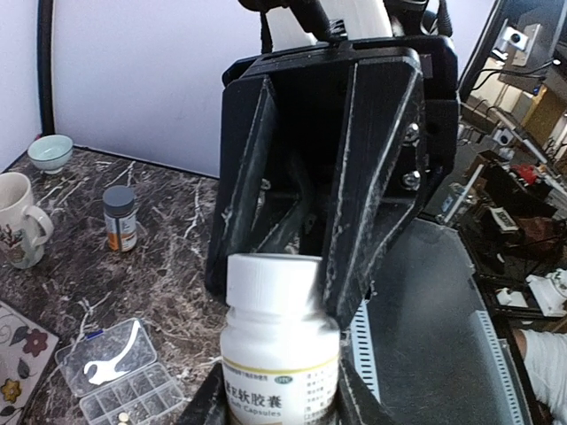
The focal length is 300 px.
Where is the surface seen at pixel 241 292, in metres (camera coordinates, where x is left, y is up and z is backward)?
(0.008, -0.019, -0.073)

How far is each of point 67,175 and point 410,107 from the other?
0.704 m

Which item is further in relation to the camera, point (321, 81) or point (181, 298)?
point (181, 298)

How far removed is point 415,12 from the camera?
0.136 metres

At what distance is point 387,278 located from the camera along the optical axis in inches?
24.16

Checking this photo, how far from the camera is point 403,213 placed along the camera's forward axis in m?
0.105

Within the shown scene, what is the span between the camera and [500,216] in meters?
2.611

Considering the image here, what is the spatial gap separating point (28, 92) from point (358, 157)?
0.855 meters

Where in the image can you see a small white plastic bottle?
(279, 355)

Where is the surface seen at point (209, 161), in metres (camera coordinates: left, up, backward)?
(0.170, 0.134, -0.759)

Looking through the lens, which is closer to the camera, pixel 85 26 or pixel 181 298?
pixel 181 298

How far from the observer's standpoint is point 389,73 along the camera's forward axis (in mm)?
80

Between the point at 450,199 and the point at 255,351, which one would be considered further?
the point at 450,199

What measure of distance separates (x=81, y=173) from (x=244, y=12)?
495 mm

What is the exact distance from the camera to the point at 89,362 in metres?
0.324

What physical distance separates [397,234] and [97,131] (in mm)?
835

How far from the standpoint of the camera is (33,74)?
0.543 meters

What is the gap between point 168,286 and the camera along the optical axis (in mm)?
459
